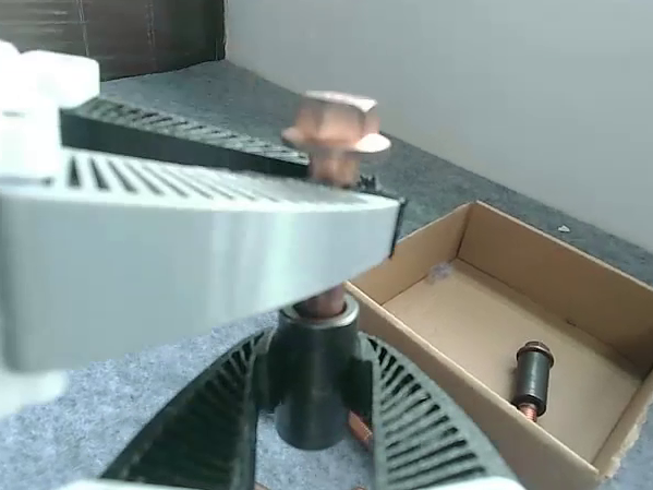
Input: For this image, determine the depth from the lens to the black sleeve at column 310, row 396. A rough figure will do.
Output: 11 centimeters
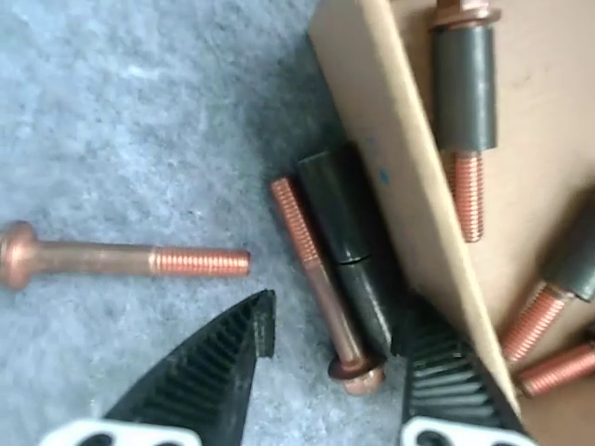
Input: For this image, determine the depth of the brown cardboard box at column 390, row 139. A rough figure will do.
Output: 9 centimeters
